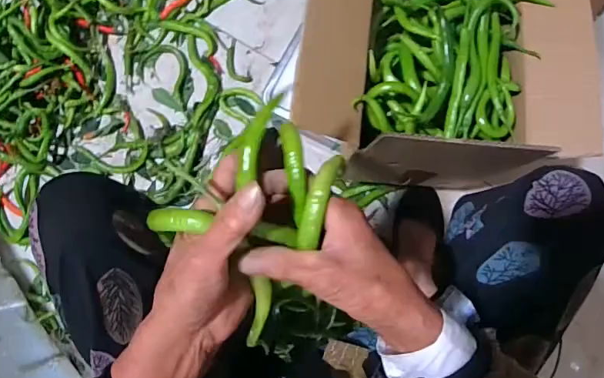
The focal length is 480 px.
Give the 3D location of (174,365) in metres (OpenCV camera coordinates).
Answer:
(-0.092, 0.128, 0.314)

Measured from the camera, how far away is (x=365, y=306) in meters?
0.305

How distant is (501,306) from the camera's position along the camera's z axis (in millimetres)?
412

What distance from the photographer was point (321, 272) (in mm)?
309

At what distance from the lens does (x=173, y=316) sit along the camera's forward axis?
299 mm

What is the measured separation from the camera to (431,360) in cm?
32.3

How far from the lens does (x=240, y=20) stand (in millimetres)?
855

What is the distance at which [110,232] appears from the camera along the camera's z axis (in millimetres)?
398

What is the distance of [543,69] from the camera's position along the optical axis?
18.89 inches

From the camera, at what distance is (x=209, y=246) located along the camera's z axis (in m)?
0.292

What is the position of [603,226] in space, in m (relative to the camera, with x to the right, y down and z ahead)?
(0.271, 0.046, 0.370)

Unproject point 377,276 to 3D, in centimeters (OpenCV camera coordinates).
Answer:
(4.8, 5.9, 30.9)
